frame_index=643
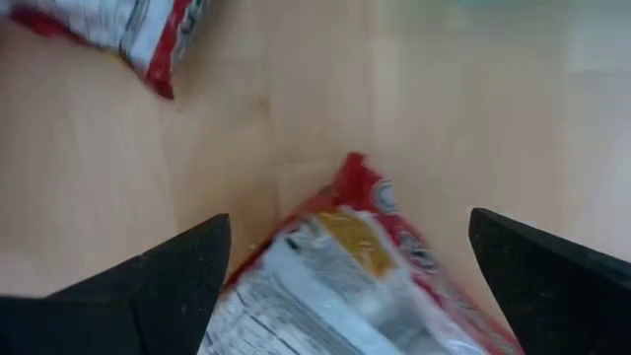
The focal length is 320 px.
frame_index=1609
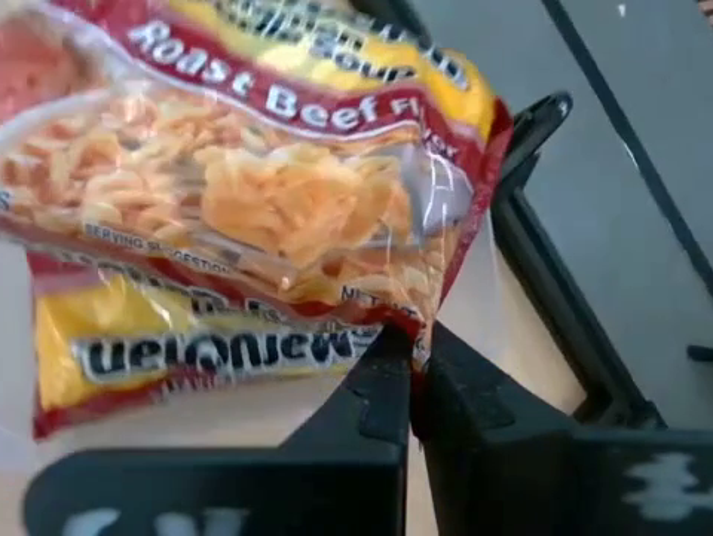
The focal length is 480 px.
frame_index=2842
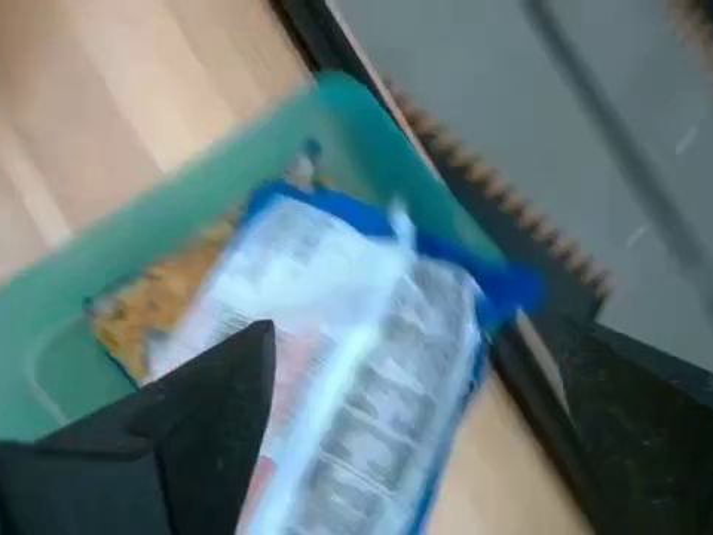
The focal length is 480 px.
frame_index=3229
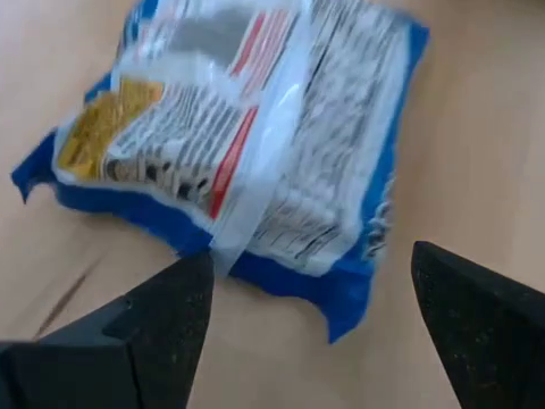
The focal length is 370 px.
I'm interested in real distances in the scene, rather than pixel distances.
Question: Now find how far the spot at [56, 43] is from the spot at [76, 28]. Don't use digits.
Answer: eleven millimetres

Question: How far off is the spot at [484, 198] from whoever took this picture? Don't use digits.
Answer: one hundred sixty-eight millimetres

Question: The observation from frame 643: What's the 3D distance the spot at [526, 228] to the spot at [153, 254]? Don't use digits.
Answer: ninety-eight millimetres

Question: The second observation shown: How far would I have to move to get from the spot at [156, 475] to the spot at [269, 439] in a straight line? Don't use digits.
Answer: two hundred two millimetres

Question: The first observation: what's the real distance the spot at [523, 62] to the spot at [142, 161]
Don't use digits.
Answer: one hundred seventy-nine millimetres

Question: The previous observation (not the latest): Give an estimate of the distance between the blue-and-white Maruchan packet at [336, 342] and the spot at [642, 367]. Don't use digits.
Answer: one hundred three millimetres

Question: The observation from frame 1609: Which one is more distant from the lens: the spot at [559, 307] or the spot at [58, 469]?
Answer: the spot at [559, 307]

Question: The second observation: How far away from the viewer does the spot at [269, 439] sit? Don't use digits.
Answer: two hundred twenty-six millimetres

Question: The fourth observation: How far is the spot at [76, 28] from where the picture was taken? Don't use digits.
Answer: one hundred sixty-two millimetres

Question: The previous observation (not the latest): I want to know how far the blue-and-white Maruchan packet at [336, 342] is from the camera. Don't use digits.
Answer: one hundred sixty-four millimetres

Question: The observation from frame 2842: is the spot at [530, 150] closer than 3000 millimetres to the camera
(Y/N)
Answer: Y

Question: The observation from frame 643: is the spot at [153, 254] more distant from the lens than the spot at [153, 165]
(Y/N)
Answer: N

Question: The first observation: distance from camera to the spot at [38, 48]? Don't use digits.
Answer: one hundred thirty-one millimetres

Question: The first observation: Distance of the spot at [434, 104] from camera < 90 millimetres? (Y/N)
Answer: N

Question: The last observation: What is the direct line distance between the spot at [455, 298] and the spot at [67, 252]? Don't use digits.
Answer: one hundred twenty-three millimetres

